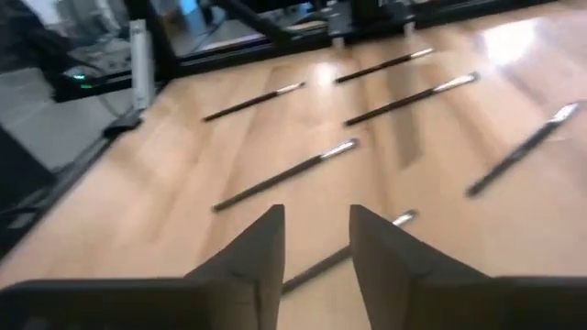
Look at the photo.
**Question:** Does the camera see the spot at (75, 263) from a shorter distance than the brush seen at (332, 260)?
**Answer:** No

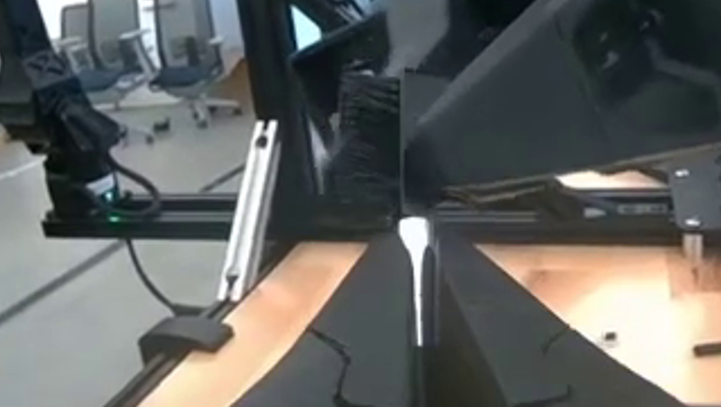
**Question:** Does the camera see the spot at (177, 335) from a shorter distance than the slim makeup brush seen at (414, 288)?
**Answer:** No

